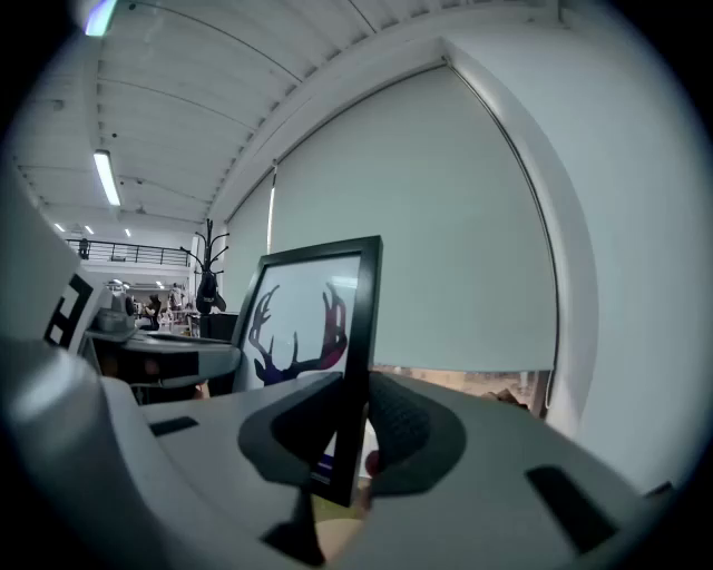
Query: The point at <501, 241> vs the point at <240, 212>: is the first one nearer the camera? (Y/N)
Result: Y.
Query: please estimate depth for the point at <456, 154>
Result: Roughly 57 centimetres.
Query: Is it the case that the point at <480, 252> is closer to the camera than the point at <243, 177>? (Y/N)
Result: Y.
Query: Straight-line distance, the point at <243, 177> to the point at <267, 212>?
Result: Roughly 85 centimetres.
